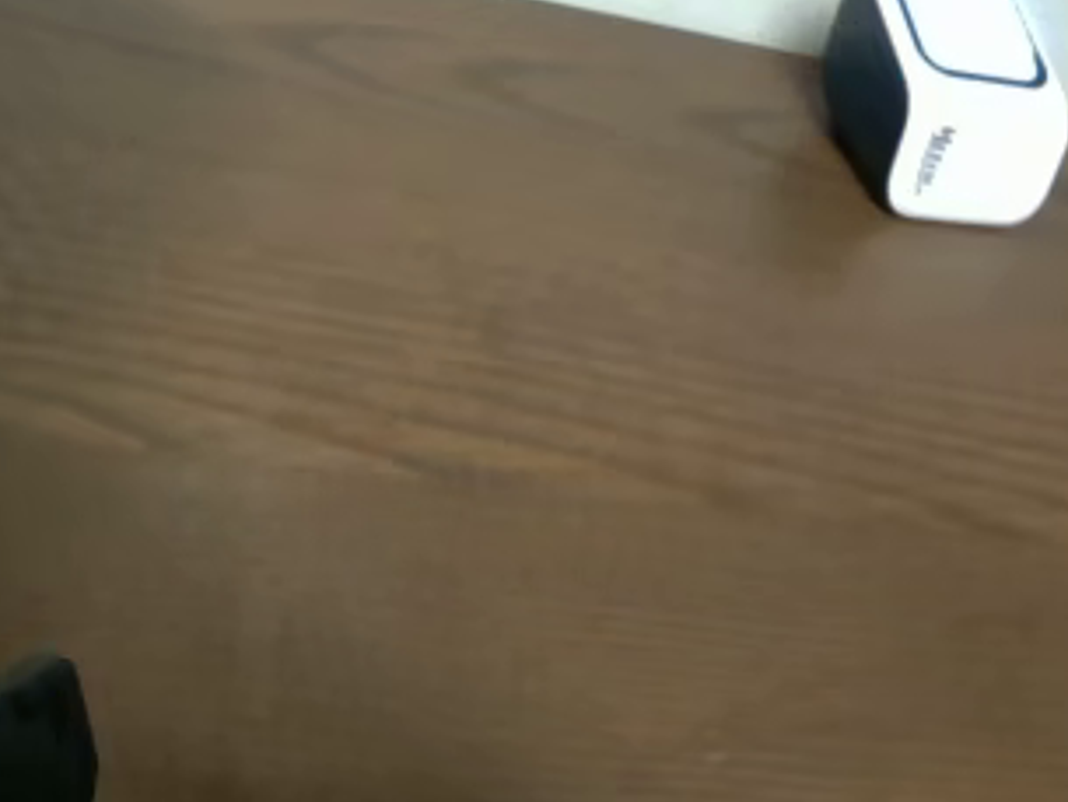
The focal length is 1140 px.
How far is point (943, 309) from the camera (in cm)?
46.5
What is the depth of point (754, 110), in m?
0.56
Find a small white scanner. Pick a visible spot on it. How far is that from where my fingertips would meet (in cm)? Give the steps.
Where the fingertips would meet: at (613, 725), depth ≈ 9.5 cm
Small white scanner: at (947, 103), depth ≈ 48.2 cm
Ahead = object depth - fingertip depth = 48.2 - 9.5 = 38.7 cm
Right of the fingertips ≈ 13.8 cm
Down from the fingertips ≈ -12.7 cm
Straight-line distance = √(ahead² + right² + down²) = √(38.7² + 13.8² + (-12.7)²) = 43.0 cm
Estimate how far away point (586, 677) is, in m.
0.28
